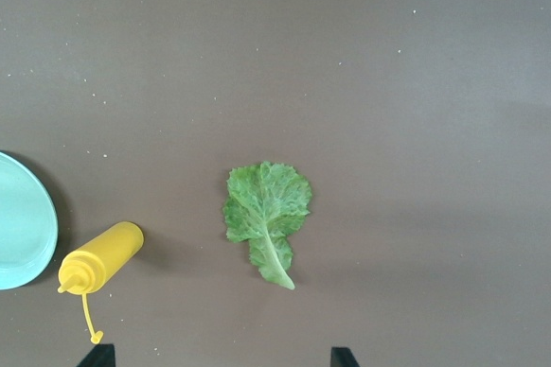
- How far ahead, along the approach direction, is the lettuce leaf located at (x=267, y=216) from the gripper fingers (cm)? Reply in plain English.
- The forward distance from the fingertips along the gripper's axis to the lettuce leaf located at (x=267, y=216) is 31.9 cm.
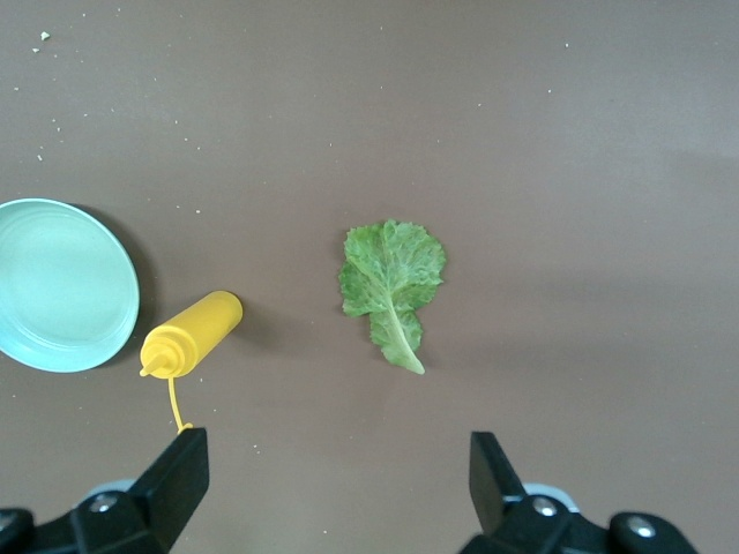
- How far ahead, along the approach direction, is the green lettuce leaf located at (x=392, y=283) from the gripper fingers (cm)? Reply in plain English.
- The forward distance from the fingertips along the gripper's axis to the green lettuce leaf located at (x=392, y=283) is 32.4 cm.
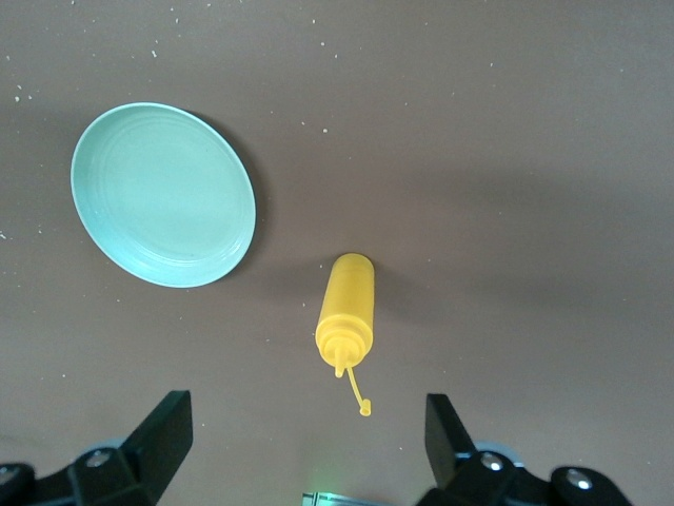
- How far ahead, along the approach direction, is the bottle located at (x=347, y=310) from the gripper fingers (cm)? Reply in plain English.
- The forward distance from the fingertips along the gripper's axis to the bottle located at (x=347, y=310) is 17.5 cm.
